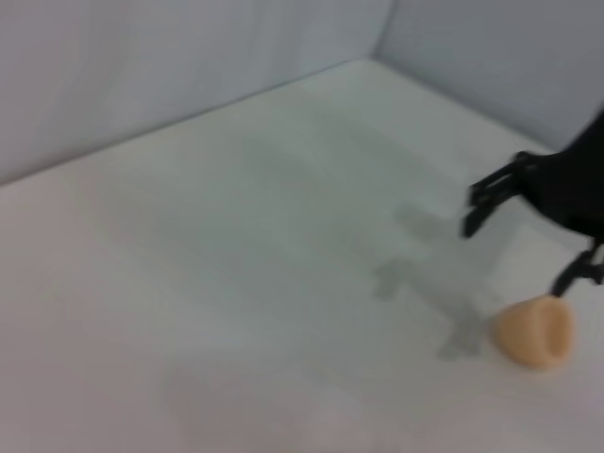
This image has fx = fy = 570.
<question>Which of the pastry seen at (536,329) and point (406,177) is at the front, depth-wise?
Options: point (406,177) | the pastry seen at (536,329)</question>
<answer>the pastry seen at (536,329)</answer>
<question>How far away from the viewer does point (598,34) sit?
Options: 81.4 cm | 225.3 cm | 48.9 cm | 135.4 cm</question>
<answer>81.4 cm</answer>
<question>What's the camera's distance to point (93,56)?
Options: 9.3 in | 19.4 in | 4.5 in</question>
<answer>19.4 in</answer>
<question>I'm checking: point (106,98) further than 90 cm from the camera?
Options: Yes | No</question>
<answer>No</answer>
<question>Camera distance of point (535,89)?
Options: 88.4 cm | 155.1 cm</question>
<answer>88.4 cm</answer>
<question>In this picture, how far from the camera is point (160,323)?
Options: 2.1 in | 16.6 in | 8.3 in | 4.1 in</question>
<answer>16.6 in</answer>
